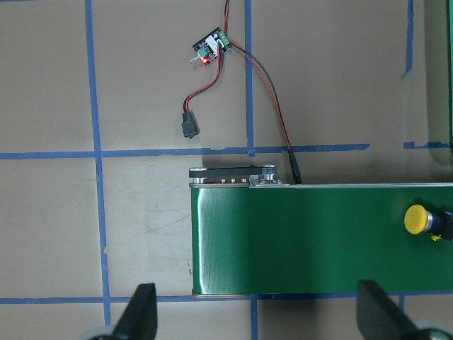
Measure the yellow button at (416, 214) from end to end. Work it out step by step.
True size: about 3.7 cm
Edges: (416, 205), (416, 233)
Apparent size = 233 - 205 = 28 px
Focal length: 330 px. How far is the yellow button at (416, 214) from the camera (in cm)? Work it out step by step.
Depth = focal length * true size / apparent size = 330 * 3.7 / 28 = 43.6 cm
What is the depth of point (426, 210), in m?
0.44
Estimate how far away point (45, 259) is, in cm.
53.1
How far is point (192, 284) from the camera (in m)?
0.53
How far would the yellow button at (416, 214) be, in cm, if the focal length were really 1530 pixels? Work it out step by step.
Depth = focal length * true size / apparent size = 1530 * 3.7 / 28 = 202.2 cm
